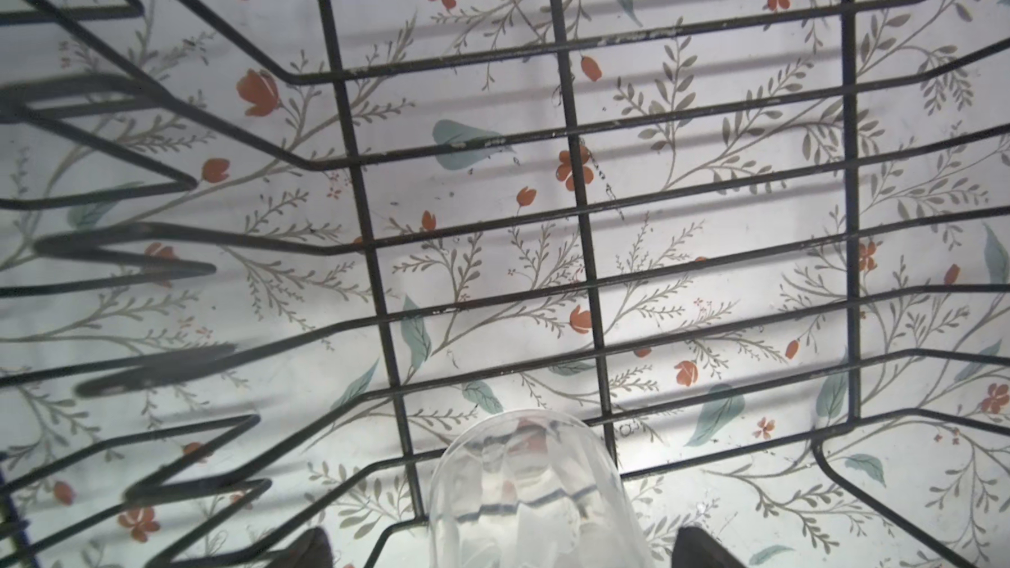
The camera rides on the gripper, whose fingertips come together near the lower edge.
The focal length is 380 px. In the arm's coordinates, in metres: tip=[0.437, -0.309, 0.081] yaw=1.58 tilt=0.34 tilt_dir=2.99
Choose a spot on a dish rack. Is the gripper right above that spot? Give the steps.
Dish rack: pixel (136, 373)
Going straight down, the gripper lands at: (494, 431)
Gap right in the picture: about -0.148 m
Gap up in the picture: about 0.028 m
Picture right, in the arm's axes = (cos(yaw), sin(yaw)) = (cos(1.58), sin(1.58)) = (-0.009, 1.000)
Picture up, in the arm's axes = (-sin(yaw), cos(yaw)) = (-1.000, -0.009)
Move = gap right * picture right + gap up * picture up = -0.148 * (-0.009, 1.000) + 0.028 * (-1.000, -0.009) = (-0.027, -0.148) m
Target = tip + move = (0.437, -0.309) + (-0.027, -0.148) = (0.410, -0.457) m
Length of the move = sqrt((-0.027)^2 + (-0.148)^2) = 0.150 m
Lined up (within 0.02 m)? 0.150 >= 0.02, so no
